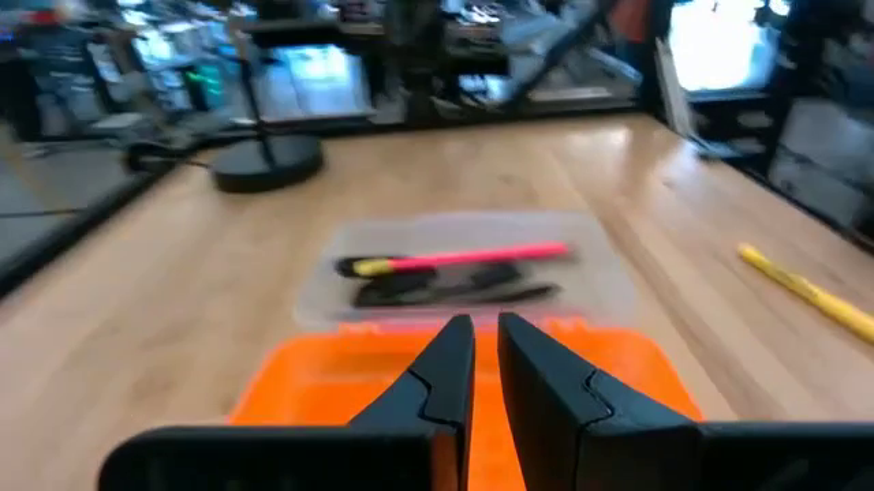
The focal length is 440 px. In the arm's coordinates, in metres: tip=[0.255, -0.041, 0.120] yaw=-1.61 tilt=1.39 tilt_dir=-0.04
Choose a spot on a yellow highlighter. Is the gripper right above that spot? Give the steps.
Yellow highlighter: at (839, 308)
Spot straight below the gripper: below the image
Offset right in the image ≈ 0.252 m
Offset up in the image ≈ 0.149 m
Image right, in the arm's axes = (cos(yaw), sin(yaw)) = (cos(-1.61), sin(-1.61)) = (-0.039, -0.999)
Image up, in the arm's axes = (-sin(yaw), cos(yaw)) = (0.999, -0.039)
Move = offset right × image right + offset up × image up = 0.252 × (-0.039, -0.999) + 0.149 × (0.999, -0.039) = (0.139, -0.258) m
Goal = tip + move = (0.255, -0.041) + (0.139, -0.258) = (0.394, -0.299) m
Length of the move = √(0.139² + (-0.258)²) = 0.293 m
Lined up (within 0.02 m)? 0.293 ≥ 0.02, so no
